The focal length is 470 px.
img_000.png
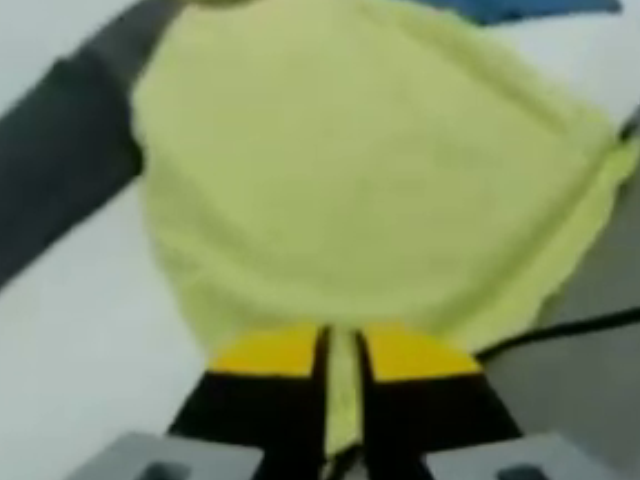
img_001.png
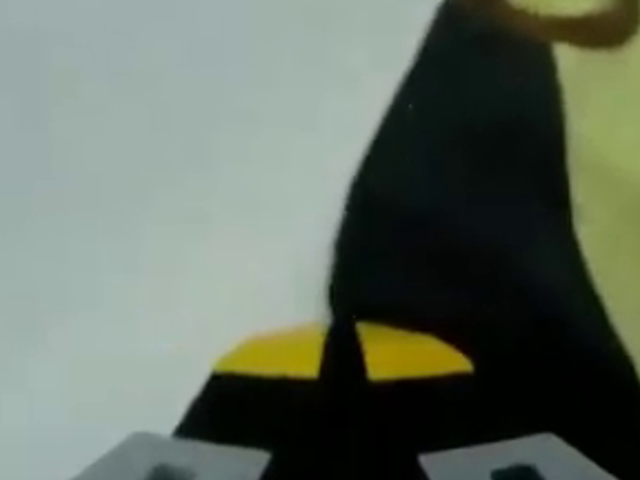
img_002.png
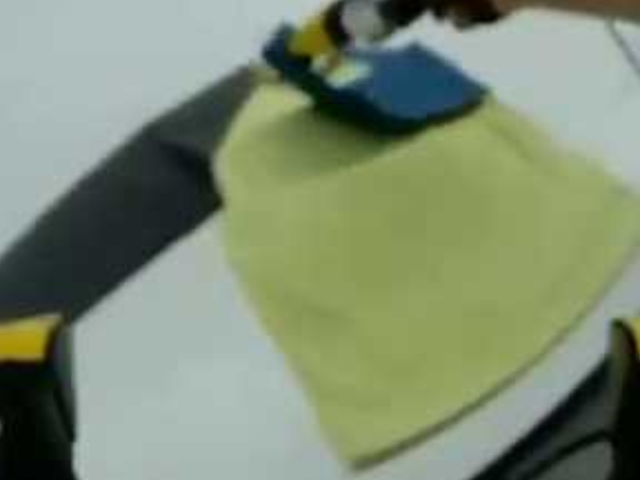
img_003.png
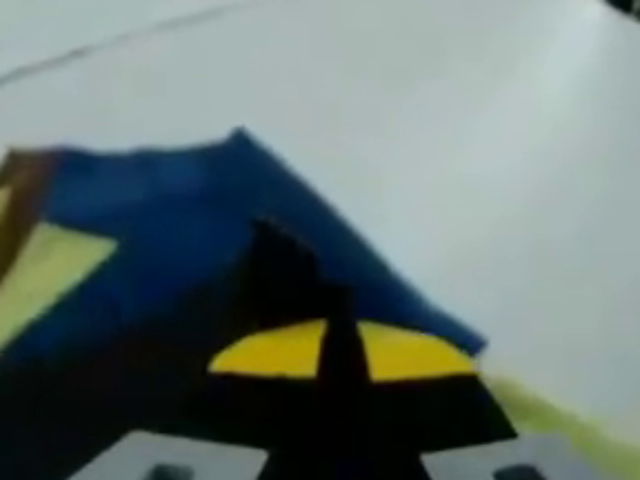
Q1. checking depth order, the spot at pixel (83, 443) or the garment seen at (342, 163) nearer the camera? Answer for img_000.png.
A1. The closer one is the spot at pixel (83, 443).

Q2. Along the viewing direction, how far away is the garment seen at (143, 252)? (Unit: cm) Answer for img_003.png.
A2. It's 18.3 centimetres away.

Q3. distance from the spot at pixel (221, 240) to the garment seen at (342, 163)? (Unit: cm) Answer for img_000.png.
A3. approx 9.8 centimetres

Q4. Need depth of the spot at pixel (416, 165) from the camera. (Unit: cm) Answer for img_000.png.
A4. It's roughly 31.8 centimetres from the lens.

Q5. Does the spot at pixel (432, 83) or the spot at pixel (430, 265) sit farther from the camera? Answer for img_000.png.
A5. The more distant is the spot at pixel (432, 83).

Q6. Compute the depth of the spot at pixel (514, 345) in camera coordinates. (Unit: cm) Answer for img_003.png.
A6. It's 18.5 centimetres away.

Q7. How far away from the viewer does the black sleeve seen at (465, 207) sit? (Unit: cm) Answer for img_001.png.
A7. I'd say 14.0 centimetres.

